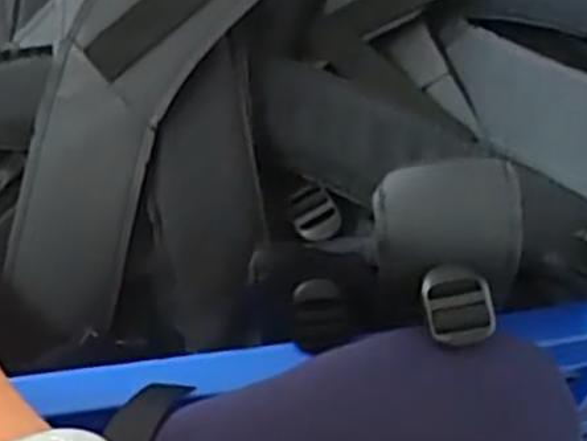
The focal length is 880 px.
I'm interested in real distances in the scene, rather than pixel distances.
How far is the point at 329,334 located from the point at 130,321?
0.438 ft

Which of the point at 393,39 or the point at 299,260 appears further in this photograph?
the point at 393,39

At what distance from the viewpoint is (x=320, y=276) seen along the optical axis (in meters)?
0.45

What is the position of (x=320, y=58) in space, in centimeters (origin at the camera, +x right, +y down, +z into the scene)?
(1.8, -10.5, 57.8)

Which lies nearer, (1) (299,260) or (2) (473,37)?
(1) (299,260)

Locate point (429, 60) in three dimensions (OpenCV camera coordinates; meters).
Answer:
(0.089, -0.105, 0.577)

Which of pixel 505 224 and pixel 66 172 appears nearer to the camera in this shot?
pixel 505 224

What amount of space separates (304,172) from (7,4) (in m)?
0.26

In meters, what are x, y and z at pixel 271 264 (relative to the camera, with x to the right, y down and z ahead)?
(-0.011, 0.022, 0.449)

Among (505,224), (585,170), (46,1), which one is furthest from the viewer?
(46,1)

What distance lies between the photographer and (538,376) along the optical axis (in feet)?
1.23

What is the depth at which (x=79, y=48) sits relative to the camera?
0.52 meters

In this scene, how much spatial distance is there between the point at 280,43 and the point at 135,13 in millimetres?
99

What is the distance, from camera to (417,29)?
58.2cm

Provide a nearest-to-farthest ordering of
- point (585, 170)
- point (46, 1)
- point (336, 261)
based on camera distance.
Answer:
point (336, 261) < point (585, 170) < point (46, 1)

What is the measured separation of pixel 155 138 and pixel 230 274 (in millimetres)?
92

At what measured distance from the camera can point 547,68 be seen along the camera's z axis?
21.70 inches

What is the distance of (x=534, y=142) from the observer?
534 mm

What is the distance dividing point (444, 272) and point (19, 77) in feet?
1.01

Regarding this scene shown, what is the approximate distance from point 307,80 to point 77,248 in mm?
176

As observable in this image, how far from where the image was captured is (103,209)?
1.716 ft

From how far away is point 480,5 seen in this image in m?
0.59

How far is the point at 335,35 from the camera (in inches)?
22.93
